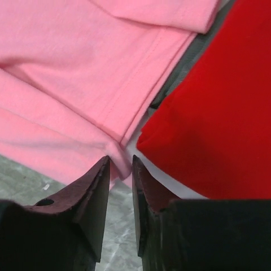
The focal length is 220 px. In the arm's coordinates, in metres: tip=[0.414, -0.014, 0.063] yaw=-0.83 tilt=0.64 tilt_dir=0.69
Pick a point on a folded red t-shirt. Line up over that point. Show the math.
Folded red t-shirt: at (236, 101)
Where the gripper would land: (120, 157)
Error right in the picture: about 0.058 m
Error up in the picture: about 0.043 m
Picture right, in the arm's axes = (cos(yaw), sin(yaw)) = (cos(-0.83), sin(-0.83)) = (0.675, -0.738)
Picture up, in the arm's axes = (-sin(yaw), cos(yaw)) = (0.738, 0.675)
Move = error right * picture right + error up * picture up = 0.058 * (0.675, -0.738) + 0.043 * (0.738, 0.675) = (0.071, -0.014) m
Goal = tip + move = (0.414, -0.014) + (0.071, -0.014) = (0.485, -0.028) m
Length of the move = sqrt(0.071^2 + (-0.014)^2) = 0.072 m
Lined up before the move (within 0.02 m)? 0.072 >= 0.02, so no
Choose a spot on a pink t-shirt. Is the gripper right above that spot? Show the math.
Pink t-shirt: at (56, 73)
Where the gripper would land: (120, 157)
Error right in the picture: about -0.051 m
Error up in the picture: about 0.059 m
Picture right, in the arm's axes = (cos(yaw), sin(yaw)) = (cos(-0.83), sin(-0.83)) = (0.675, -0.738)
Picture up, in the arm's axes = (-sin(yaw), cos(yaw)) = (0.738, 0.675)
Move = error right * picture right + error up * picture up = -0.051 * (0.675, -0.738) + 0.059 * (0.738, 0.675) = (0.009, 0.077) m
Goal = tip + move = (0.414, -0.014) + (0.009, 0.077) = (0.423, 0.063) m
Length of the move = sqrt(0.009^2 + 0.077^2) = 0.078 m
Lined up (within 0.02 m)? 0.078 >= 0.02, so no
